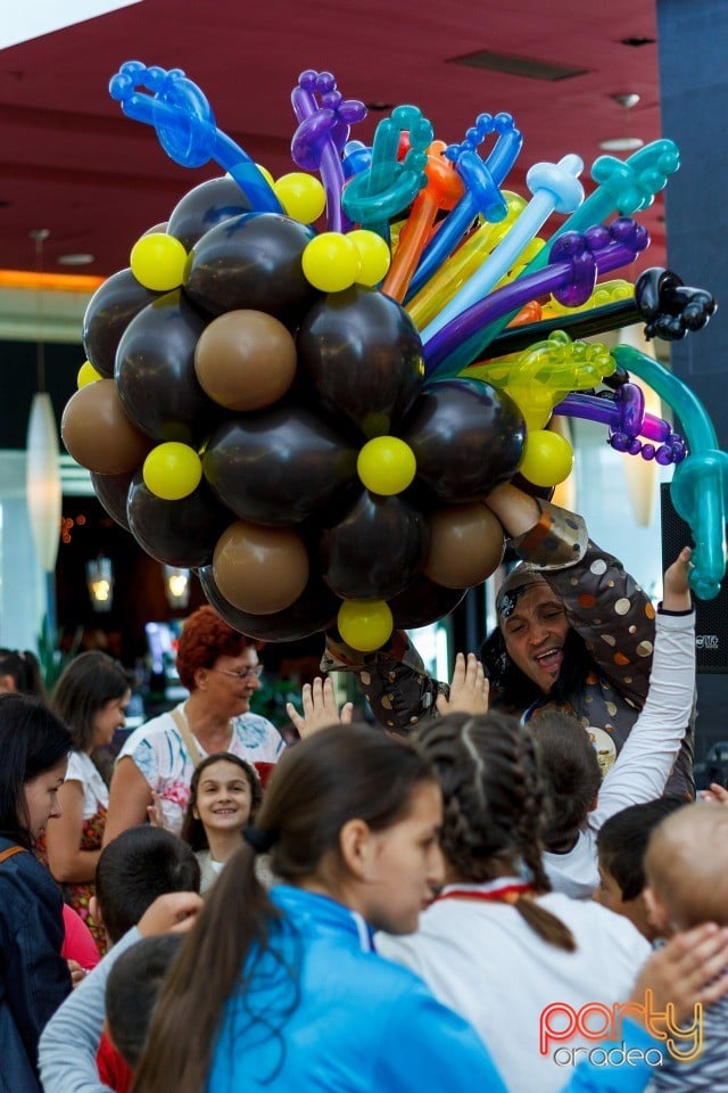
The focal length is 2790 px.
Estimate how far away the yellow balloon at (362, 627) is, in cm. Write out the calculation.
Opposite edges: (337, 627), (393, 627)
Real span ≈ 8.2 cm
Span in the image = 393 - 337 = 56 px
Distance from the camera = focal length × real span / span in the image = 2790 × 8.2 / 56 = 408.5 cm
